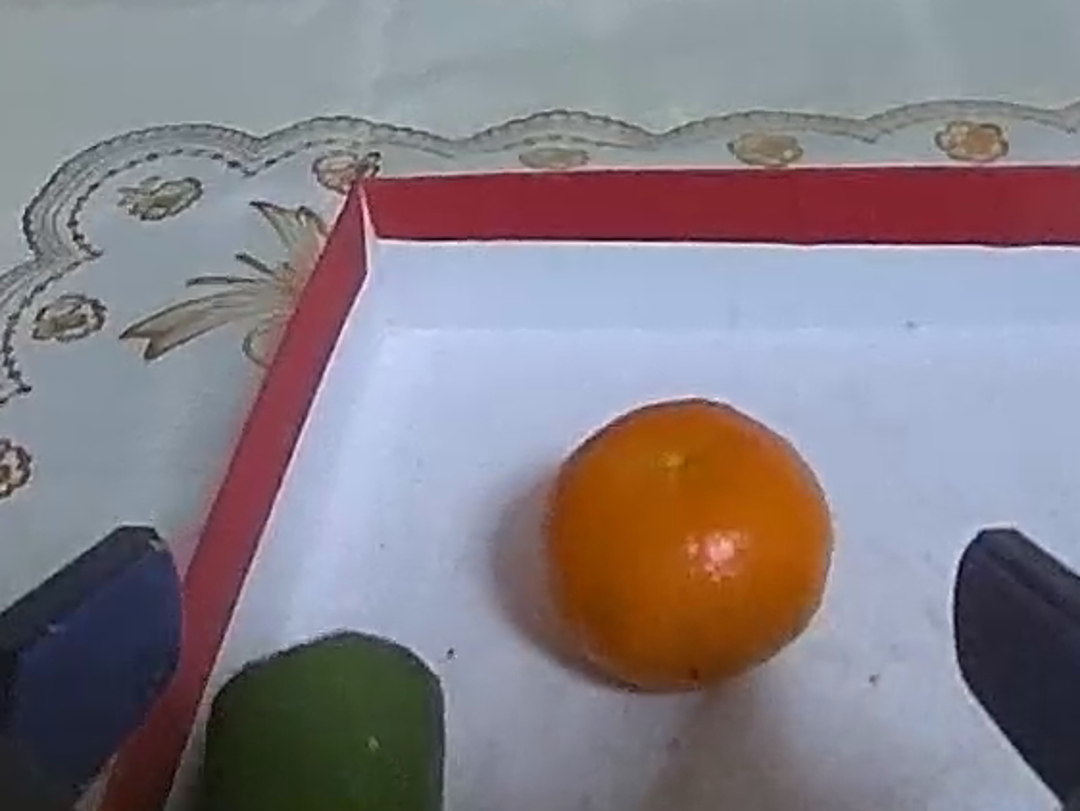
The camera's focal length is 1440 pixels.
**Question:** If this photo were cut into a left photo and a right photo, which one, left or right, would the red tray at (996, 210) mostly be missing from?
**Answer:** left

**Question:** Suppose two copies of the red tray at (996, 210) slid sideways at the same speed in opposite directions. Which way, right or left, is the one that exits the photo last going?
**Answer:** left

